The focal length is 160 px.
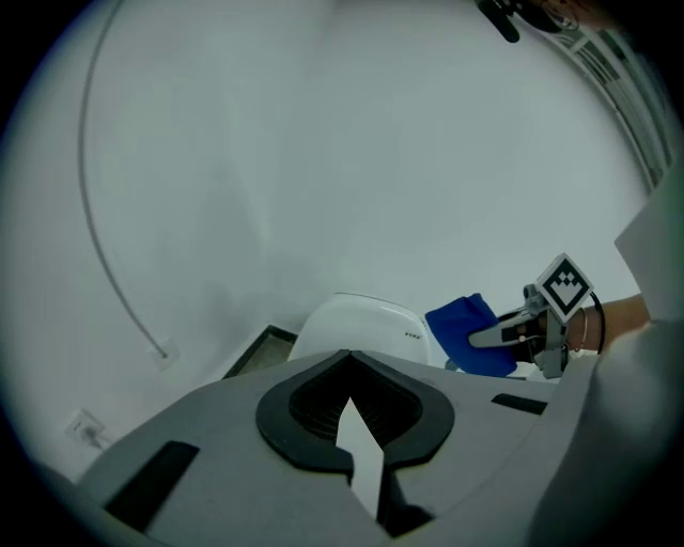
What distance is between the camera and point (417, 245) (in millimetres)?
644

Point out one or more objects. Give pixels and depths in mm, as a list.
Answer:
- toilet (359, 326): 460 mm

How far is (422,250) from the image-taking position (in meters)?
0.647

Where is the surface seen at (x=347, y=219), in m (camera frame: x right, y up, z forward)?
(0.012, 0.225, 0.661)

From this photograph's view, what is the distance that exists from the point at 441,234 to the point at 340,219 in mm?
435

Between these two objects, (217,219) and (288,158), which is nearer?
(217,219)

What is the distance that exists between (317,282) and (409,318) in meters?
0.476

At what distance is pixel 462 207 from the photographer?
0.549 m

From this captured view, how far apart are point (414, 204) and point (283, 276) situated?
0.696 m

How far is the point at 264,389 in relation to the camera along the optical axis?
0.061 meters

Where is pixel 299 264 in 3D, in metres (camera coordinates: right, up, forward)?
(-0.221, 0.041, 0.768)

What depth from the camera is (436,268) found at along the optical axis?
26.03 inches

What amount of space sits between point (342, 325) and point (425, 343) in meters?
0.255

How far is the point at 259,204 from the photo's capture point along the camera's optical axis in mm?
625

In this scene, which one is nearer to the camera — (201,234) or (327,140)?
(201,234)

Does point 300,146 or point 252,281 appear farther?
point 252,281

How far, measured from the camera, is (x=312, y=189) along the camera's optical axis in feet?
2.113

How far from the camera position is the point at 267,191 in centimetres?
65.0
